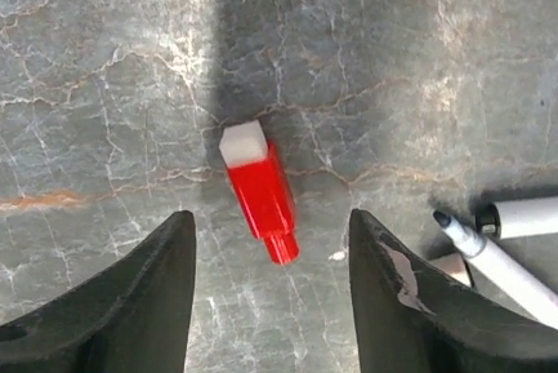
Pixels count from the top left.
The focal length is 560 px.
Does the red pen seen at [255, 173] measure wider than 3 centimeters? Nope.
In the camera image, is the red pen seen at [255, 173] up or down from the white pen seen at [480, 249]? Up.
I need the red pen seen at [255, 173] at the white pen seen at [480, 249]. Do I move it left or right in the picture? Right.
